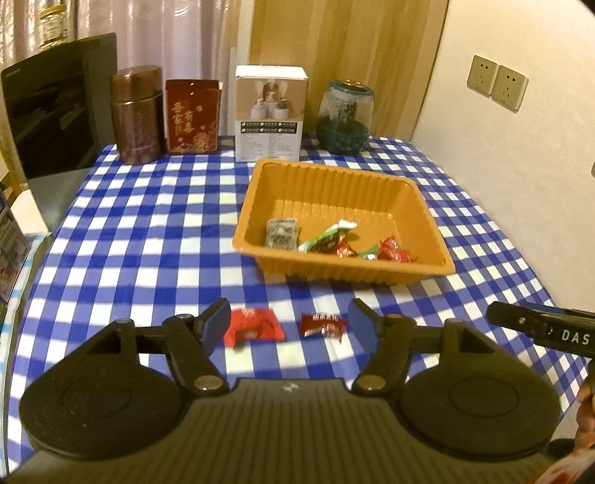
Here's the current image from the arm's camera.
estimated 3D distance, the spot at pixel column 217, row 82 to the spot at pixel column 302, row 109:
0.173 m
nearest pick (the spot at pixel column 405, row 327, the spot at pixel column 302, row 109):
The spot at pixel column 405, row 327
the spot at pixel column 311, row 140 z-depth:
0.667 m
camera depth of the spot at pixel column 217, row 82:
0.458 m
